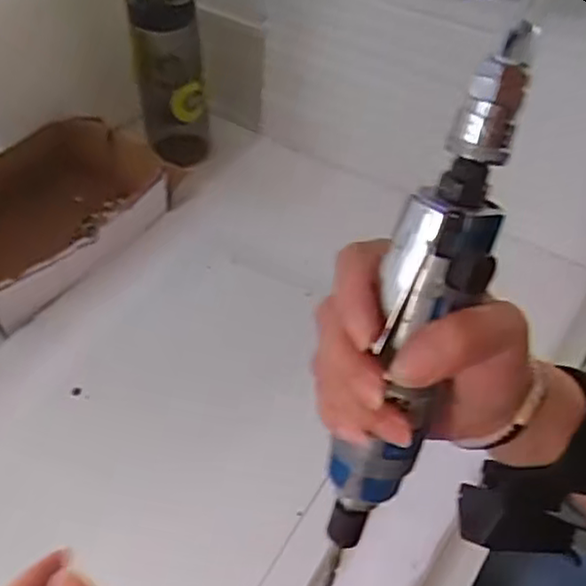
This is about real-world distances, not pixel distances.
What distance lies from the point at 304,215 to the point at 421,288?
512 millimetres

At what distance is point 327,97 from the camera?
0.800m

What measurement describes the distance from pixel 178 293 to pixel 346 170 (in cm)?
28.4

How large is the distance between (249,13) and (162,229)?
11.11 inches

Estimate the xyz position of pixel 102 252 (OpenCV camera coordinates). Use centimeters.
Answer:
(-17.9, -3.8, 66.0)

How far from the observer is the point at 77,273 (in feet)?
2.106

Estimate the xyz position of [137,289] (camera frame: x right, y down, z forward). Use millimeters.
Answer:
(-145, -4, 653)

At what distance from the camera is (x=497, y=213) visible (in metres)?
0.265

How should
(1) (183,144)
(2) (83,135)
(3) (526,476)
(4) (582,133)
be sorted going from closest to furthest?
(3) (526,476), (4) (582,133), (2) (83,135), (1) (183,144)

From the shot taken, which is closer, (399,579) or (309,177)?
(399,579)

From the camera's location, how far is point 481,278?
0.266 metres

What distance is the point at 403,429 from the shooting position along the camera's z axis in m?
0.282

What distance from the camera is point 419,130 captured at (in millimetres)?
846

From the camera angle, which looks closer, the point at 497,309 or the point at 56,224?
the point at 497,309

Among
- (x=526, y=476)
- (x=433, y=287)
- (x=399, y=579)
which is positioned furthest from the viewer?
(x=399, y=579)

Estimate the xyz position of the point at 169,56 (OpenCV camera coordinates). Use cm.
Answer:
(-14.2, -27.1, 80.2)

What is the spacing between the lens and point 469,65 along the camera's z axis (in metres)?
0.815

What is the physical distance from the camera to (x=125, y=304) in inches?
25.36

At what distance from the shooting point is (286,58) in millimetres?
764

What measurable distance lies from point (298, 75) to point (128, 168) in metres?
0.220

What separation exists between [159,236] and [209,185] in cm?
9.8

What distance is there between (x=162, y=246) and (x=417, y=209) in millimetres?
493

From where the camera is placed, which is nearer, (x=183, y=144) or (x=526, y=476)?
(x=526, y=476)
